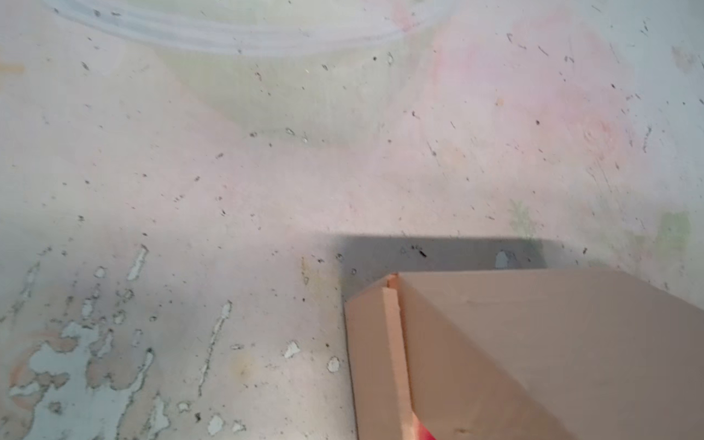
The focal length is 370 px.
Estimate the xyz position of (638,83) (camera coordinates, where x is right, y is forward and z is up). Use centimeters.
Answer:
(22.2, 37.4, 9.7)

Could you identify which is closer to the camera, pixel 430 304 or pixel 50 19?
pixel 430 304

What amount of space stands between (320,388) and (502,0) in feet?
0.966

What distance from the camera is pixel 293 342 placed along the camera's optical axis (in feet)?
0.569

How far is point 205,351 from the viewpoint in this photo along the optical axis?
0.153 metres

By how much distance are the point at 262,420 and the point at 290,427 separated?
14 mm

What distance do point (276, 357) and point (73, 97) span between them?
151 millimetres

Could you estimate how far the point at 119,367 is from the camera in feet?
0.441

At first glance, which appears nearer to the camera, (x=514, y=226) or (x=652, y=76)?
(x=514, y=226)

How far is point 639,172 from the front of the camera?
341mm

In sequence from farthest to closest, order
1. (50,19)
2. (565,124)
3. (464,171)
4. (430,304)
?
(565,124) > (464,171) > (50,19) > (430,304)

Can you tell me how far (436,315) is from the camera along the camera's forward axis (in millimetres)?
137

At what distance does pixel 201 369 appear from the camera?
150 millimetres

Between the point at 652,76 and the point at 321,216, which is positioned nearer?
the point at 321,216

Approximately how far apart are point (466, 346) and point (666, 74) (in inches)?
14.83

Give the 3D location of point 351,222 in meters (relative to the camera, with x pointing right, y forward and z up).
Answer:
(-0.002, 0.209, -0.003)

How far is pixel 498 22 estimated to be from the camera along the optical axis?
316mm

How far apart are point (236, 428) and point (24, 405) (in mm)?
87

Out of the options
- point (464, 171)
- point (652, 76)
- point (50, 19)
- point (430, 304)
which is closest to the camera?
point (430, 304)

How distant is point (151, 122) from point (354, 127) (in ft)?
0.371

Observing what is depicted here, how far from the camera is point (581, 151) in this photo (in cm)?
31.6

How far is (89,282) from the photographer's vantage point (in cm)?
13.9

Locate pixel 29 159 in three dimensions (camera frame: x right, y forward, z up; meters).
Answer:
(-0.143, 0.143, 0.027)
